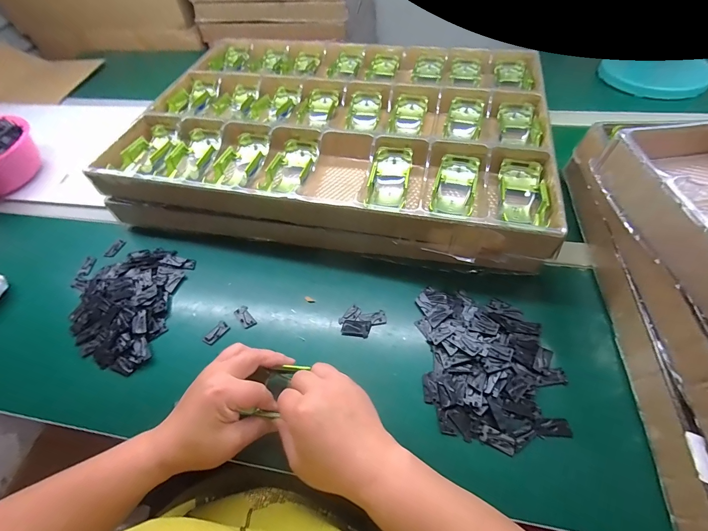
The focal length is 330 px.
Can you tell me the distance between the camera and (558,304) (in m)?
0.49

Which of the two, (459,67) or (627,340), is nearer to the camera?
(627,340)

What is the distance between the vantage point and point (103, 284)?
1.550 feet

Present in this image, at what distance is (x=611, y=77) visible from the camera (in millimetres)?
678

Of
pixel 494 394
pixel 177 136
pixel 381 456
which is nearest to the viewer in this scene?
pixel 381 456

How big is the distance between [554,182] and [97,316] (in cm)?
62.5

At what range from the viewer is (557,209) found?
386 millimetres

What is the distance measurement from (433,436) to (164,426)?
0.889ft

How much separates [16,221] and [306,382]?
622mm

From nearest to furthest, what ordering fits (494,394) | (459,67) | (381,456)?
(381,456)
(494,394)
(459,67)

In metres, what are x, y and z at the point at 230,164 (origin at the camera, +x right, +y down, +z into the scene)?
(-0.191, -0.155, 0.506)

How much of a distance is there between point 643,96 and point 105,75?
1.27m

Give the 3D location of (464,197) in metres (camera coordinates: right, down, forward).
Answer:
(0.155, -0.094, 0.458)

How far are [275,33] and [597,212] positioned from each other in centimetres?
93.9

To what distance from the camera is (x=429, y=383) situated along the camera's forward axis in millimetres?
374

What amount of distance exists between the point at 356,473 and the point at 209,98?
634mm

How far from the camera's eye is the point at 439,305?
1.389ft

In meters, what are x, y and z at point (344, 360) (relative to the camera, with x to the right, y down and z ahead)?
(-0.011, 0.117, 0.404)

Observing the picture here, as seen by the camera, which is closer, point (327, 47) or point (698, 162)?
point (698, 162)

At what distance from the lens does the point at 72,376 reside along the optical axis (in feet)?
1.76

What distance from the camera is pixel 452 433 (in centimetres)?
34.7

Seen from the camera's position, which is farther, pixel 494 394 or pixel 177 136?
pixel 177 136

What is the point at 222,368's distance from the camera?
13.26 inches
